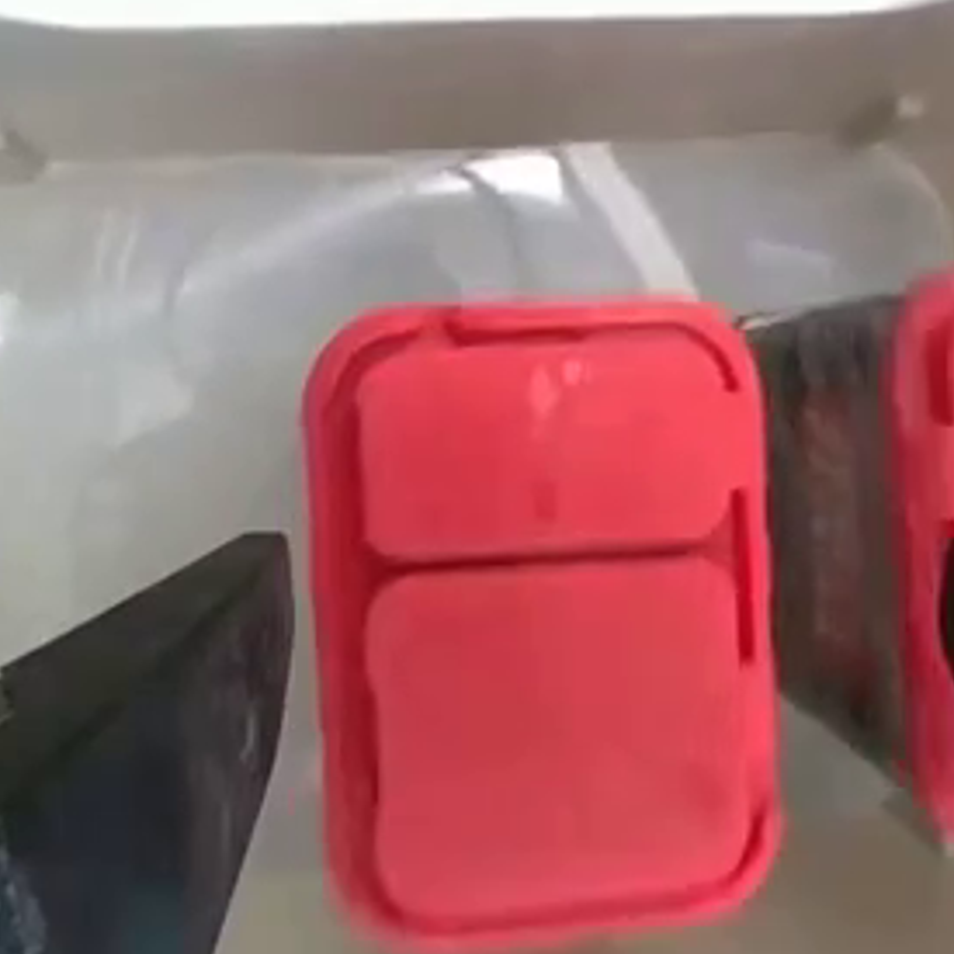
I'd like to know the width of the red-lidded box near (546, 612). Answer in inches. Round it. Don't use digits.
two inches
